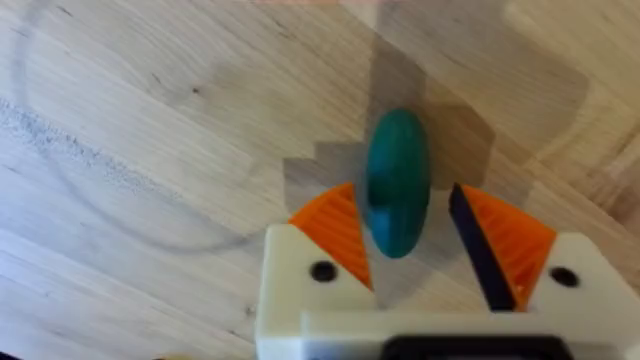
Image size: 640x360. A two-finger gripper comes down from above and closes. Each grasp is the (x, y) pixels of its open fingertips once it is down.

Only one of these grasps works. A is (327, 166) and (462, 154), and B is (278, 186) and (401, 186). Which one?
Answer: A

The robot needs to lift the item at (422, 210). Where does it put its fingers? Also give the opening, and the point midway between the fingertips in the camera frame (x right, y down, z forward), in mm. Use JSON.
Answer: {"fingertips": [[345, 184], [445, 178]], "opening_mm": 56, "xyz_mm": [44, -1, 205]}

